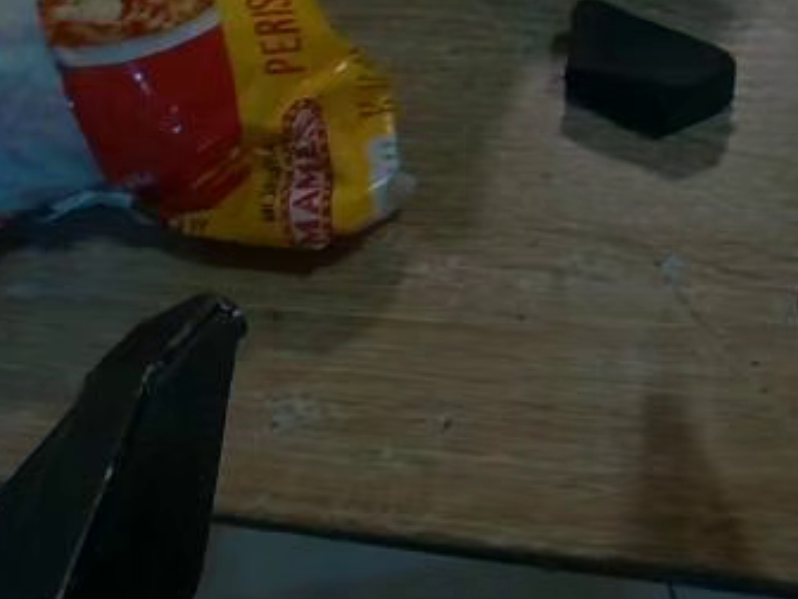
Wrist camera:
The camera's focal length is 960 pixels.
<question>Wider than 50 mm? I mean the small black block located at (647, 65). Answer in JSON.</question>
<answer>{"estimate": false}</answer>
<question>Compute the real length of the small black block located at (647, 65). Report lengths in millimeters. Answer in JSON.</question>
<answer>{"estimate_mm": 31}</answer>
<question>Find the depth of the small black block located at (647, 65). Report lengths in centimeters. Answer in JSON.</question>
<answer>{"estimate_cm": 17.3}</answer>
